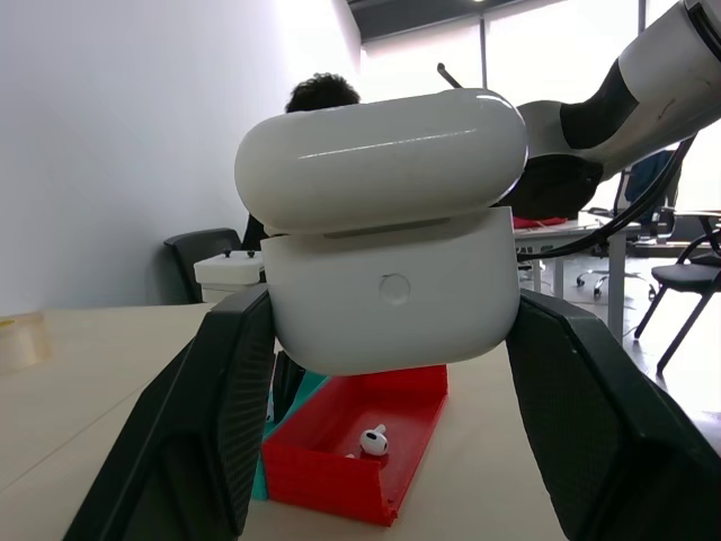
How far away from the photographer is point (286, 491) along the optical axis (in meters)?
0.255

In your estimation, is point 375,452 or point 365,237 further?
point 375,452

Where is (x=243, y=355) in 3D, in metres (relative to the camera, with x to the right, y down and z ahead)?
(-0.019, 0.014, 0.073)

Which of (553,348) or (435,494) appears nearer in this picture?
(553,348)

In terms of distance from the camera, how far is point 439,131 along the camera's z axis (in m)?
0.074

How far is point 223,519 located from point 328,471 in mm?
185

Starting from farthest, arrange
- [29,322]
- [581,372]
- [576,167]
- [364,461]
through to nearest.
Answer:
[29,322]
[576,167]
[364,461]
[581,372]

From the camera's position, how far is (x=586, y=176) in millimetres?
313

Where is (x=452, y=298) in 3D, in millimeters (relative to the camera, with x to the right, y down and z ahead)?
(18, 5, 86)

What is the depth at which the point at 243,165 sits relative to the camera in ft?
0.257

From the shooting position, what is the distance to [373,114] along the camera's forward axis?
0.076 metres

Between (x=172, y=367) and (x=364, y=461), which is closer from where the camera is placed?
(x=172, y=367)

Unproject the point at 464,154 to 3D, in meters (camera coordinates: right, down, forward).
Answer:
(0.018, -0.020, 0.074)

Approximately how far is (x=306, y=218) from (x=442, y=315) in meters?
0.032

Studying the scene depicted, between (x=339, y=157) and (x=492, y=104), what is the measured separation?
0.091 feet

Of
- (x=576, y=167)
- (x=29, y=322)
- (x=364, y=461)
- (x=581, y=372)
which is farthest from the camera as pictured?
(x=29, y=322)

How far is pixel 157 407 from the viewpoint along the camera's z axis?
0.064 metres

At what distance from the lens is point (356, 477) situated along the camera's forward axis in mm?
231

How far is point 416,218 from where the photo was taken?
0.267ft

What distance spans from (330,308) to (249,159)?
3.2 cm

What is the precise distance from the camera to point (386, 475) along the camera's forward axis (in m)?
0.268

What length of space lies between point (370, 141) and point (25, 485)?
0.363 meters

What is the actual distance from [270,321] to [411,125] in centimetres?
4.7
